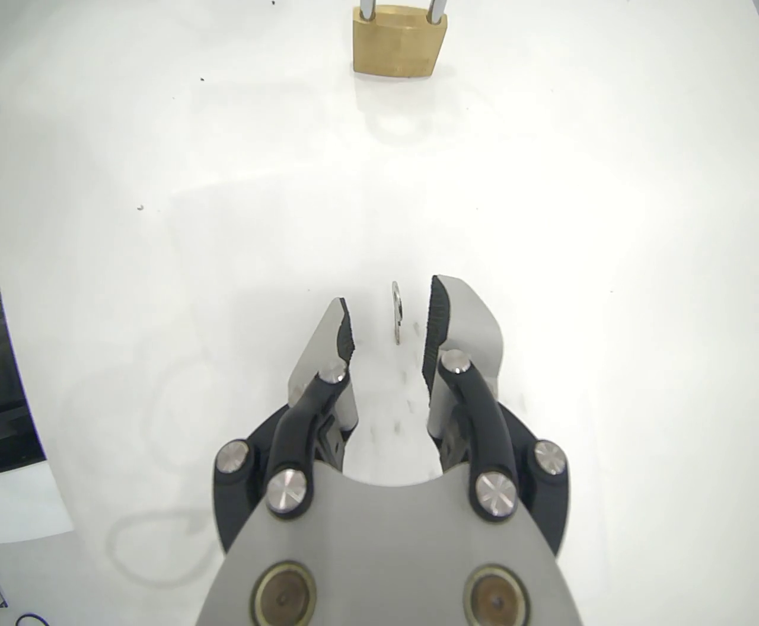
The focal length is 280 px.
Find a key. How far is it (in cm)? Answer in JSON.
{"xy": [396, 311], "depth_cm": 15.4}
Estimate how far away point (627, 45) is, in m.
0.17
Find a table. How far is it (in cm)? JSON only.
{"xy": [178, 178], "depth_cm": 14.4}
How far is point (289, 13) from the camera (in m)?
0.15
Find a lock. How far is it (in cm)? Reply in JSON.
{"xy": [400, 40], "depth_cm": 13.2}
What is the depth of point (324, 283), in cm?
15.1
